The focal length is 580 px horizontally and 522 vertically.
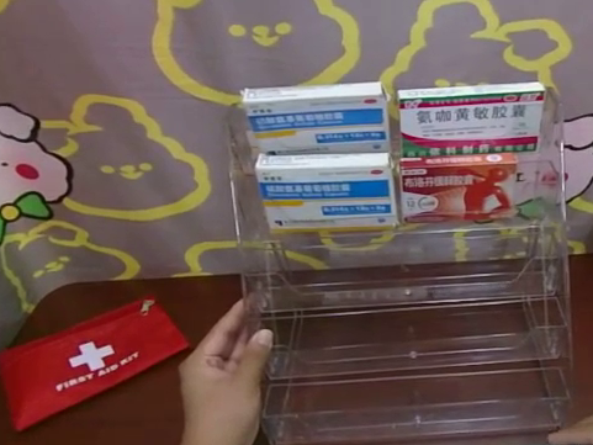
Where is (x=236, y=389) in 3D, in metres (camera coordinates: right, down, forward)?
(-0.051, 0.163, 0.528)

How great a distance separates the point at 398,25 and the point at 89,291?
24.45 inches

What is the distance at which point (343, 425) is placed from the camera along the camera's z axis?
1.982 feet

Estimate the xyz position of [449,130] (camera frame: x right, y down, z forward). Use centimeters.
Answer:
(14.3, -9.7, 53.3)

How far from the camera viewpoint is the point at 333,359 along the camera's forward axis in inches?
27.46

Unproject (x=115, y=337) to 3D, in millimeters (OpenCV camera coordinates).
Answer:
(-222, 163, 793)

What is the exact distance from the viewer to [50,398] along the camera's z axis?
2.366 feet

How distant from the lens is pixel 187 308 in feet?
3.170

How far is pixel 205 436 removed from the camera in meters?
0.507

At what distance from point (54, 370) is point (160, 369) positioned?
12.2cm

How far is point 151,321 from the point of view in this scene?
0.806m

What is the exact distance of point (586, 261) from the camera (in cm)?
75.3

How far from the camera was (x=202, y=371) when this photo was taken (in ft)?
1.779

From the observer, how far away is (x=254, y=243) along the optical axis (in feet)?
1.963
